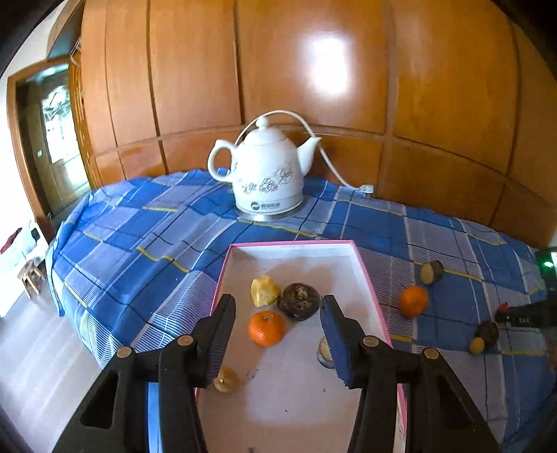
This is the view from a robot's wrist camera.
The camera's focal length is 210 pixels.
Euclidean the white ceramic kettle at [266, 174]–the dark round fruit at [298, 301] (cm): 23.9
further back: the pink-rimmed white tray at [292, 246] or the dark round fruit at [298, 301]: pink-rimmed white tray
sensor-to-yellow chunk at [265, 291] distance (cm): 24.5
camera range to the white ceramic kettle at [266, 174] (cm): 37.5
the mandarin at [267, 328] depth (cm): 20.4
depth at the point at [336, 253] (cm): 32.0
